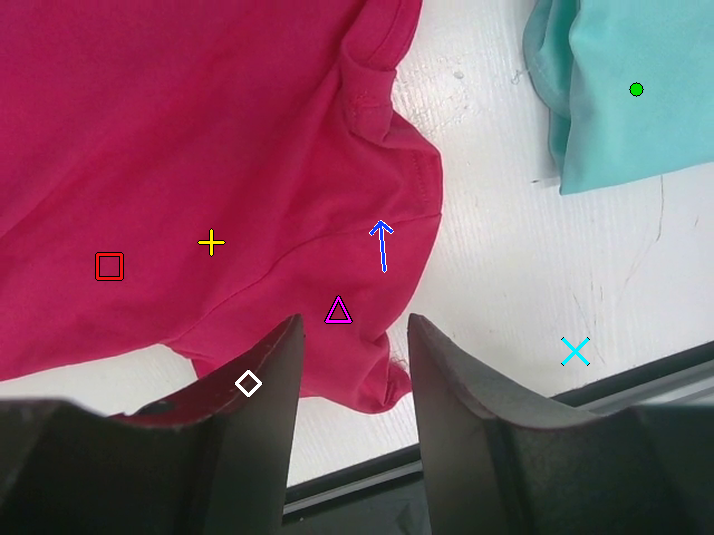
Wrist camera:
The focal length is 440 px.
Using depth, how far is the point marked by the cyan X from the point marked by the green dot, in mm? 195
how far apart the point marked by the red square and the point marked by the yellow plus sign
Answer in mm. 64
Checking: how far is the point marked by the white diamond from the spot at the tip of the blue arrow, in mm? 190
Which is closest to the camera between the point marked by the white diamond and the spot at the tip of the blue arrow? point marked by the white diamond
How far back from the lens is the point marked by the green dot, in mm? 229
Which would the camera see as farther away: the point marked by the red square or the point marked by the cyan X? point marked by the cyan X
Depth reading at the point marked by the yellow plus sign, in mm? 264
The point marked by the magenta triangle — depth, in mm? 283
